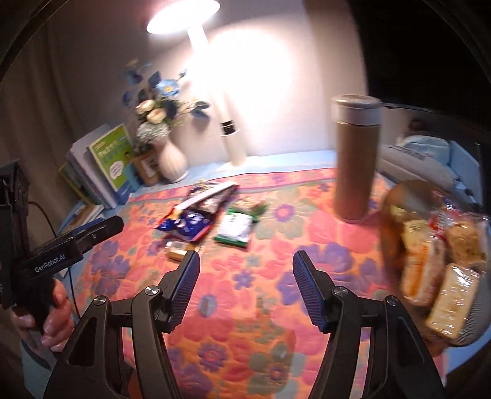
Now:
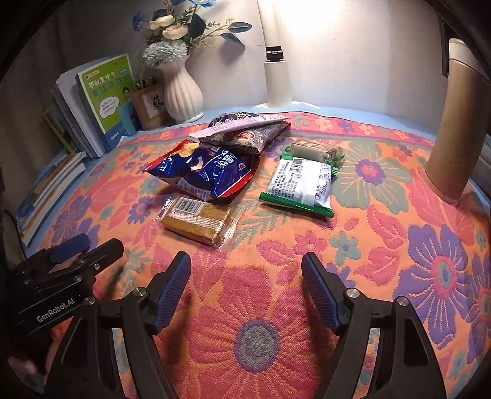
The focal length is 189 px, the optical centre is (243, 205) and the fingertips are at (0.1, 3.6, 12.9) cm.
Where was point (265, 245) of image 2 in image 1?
[214, 262]
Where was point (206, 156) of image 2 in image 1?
[186, 218]
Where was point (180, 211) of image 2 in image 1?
[175, 248]
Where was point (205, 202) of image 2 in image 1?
[187, 243]
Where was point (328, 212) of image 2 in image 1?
[243, 244]
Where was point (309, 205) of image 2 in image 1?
[235, 241]
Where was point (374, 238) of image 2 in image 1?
[272, 255]
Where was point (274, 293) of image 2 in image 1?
[216, 283]
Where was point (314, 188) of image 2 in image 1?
[239, 231]
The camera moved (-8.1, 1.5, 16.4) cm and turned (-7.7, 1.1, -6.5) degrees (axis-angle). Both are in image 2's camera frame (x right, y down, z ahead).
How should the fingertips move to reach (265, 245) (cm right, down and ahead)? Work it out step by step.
In image 1: (214, 262)
Lens distortion: small
Without the rotation = (214, 262) rotated by (7.7, -1.1, 6.5) degrees = (206, 232)
Shift in x = 206 - 265 = -59 px
Pixels from centre = 206 - 243 = -37 px
Depth = (focal length * move right - pixels from centre * move ahead) / shift = (189 * (-8.1) - (-37) * 16.4) / (-59) = (-1530.9 - (-606.8)) / (-59) = -924.1 / (-59) = 15.7 cm
Right of the camera = (x - centre x) * depth / focal length = (265 - 243) * 15.7 / 189 = 1.8 cm
Down from the camera = (y - centre y) * depth / focal length = (245 - 205) * 15.7 / 189 = 3.3 cm
From the fingertips = (right, down, depth) - fingertips = (1.8, 3.3, 15.7) - (0.1, 3.6, 12.9) = (1.7, -0.3, 2.8) cm
If I closed now, would that point be between the fingertips? no
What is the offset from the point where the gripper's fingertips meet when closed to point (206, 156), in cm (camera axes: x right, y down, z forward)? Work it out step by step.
In image 1: (186, 218)
Lens distortion: small
Without the rotation = (186, 218) rotated by (7.7, -1.1, 6.5) degrees = (182, 186)
Shift in y = 186 - 156 = 30 px
Pixels from centre = 186 - 205 = -19 px
Depth = (focal length * move down - pixels from centre * move ahead) / shift = (189 * 1.5 - (-19) * 16.4) / 30 = (283.5 - (-311.6)) / 30 = 595.1 / 30 = 19.8 cm
Right of the camera ~ -4.1 cm
Down from the camera ~ -5.3 cm
From the fingertips = (right, down, depth) - fingertips = (-4.1, -5.3, 19.8) - (0.1, 3.6, 12.9) = (-4.2, -8.9, 6.9) cm
If I closed now, would that point be between the fingertips? no
